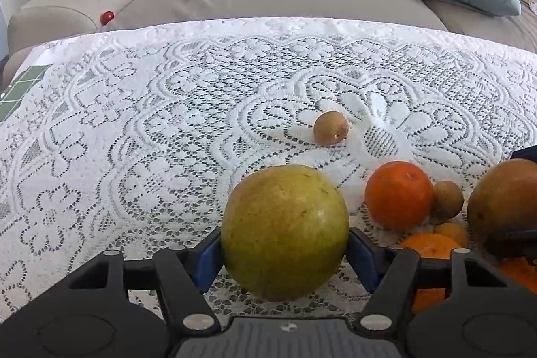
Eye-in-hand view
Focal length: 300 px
Operator: If told to leave out the narrower object, which of the large yellow-green fruit at [285, 225] or the small brown fruit at [330, 128] would you keep?
Robot: The large yellow-green fruit
Operator: After setting the jaws for the small brown fruit at [330, 128] and then reaching for the large yellow-green fruit at [285, 225], is the jaw gap too wide or too narrow?
Robot: Too narrow
Operator: If the items were listed from top to bottom as they appear in the image, would the small brown fruit at [330, 128] come after the large yellow-green fruit at [285, 225]?
Robot: No
